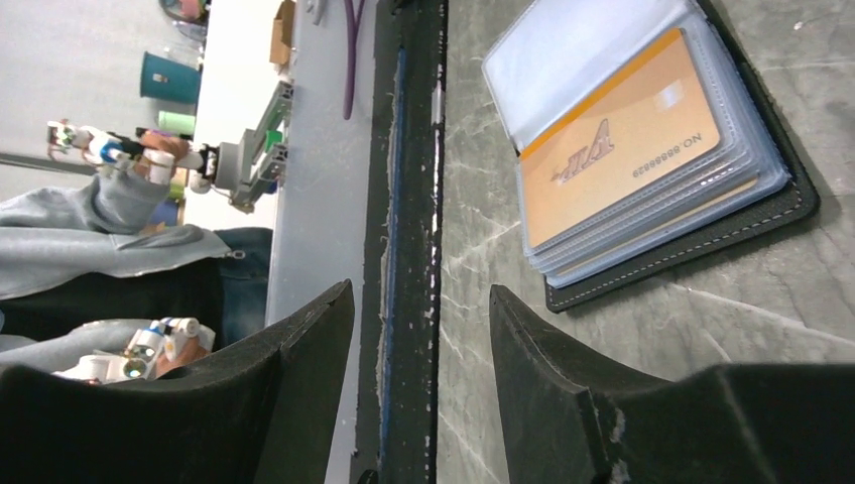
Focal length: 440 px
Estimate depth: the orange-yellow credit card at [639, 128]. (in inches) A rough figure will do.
6 inches.
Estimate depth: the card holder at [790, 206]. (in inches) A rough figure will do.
5 inches.
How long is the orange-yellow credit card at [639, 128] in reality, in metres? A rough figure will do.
0.08 metres.
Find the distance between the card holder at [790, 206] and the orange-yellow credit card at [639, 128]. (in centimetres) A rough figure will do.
5 centimetres.
